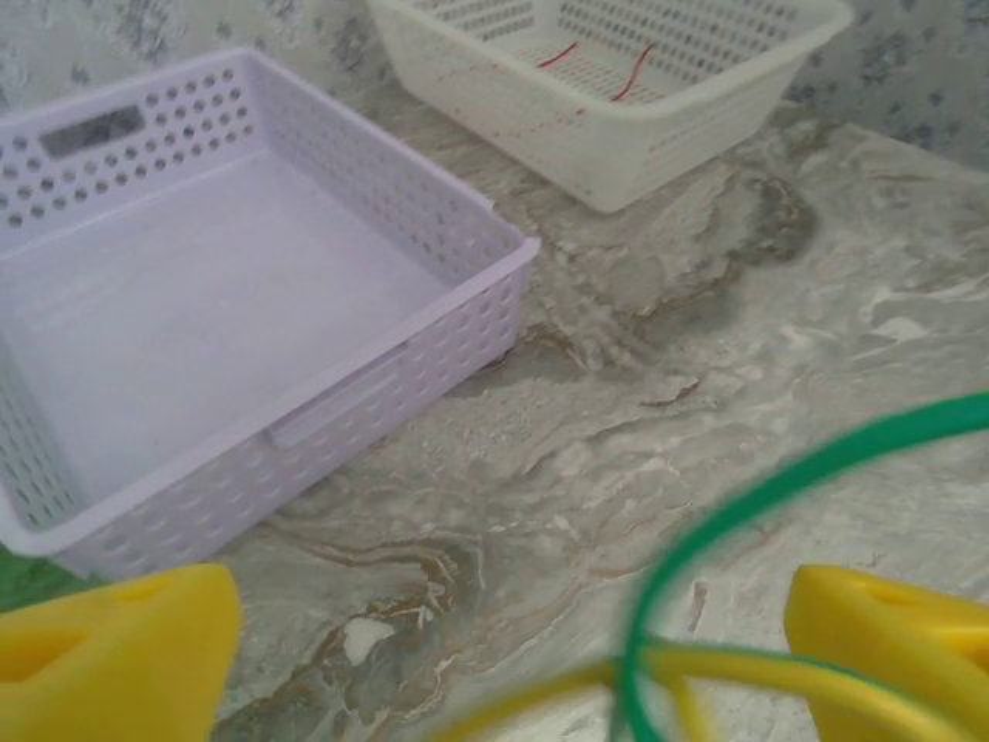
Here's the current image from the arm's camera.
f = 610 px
Lining my fingers up with the white basket seen at 244,282 takes a sideways move of 17.8 cm to the left.
The approach depth from the fingertips to the white basket seen at 244,282 is about 32.1 cm.
